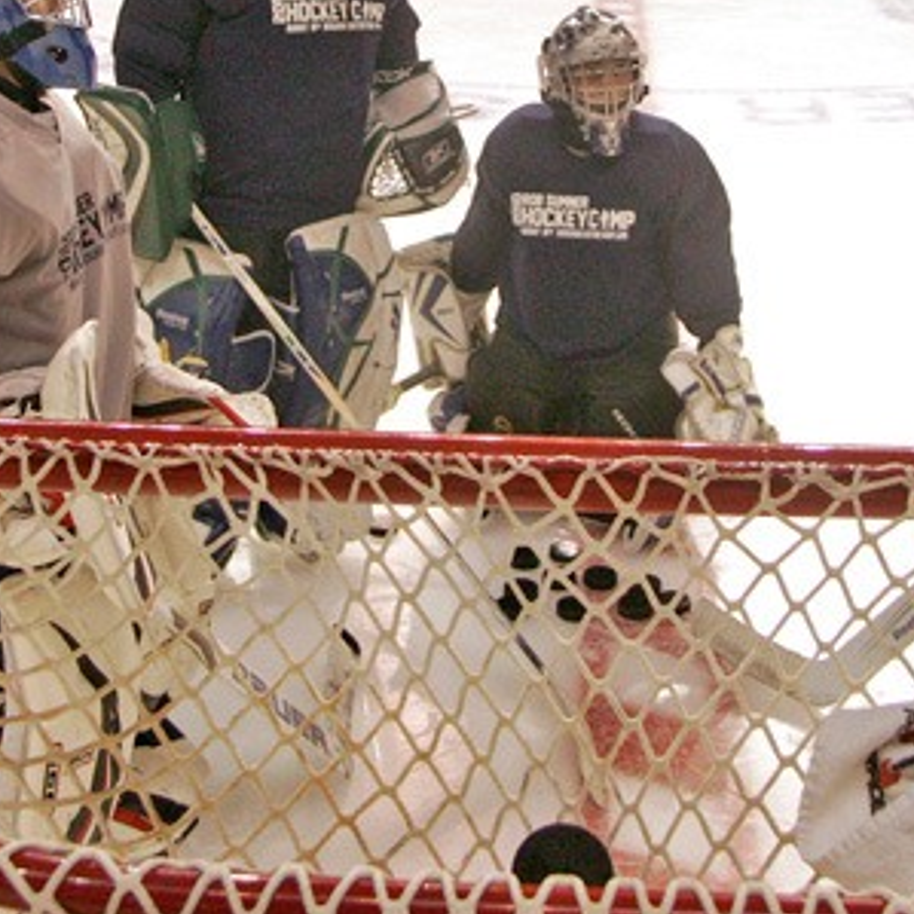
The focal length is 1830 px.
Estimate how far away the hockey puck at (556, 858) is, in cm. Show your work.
Edges: (511, 861), (613, 864)
Real size ≈ 7.0 cm
Apparent size = sqrt((613 - 511)^2 + (864 - 861)^2) = 102 px
Distance from the camera = focal length * real size / apparent size = 1830 * 7.0 / 102 = 125.6 cm
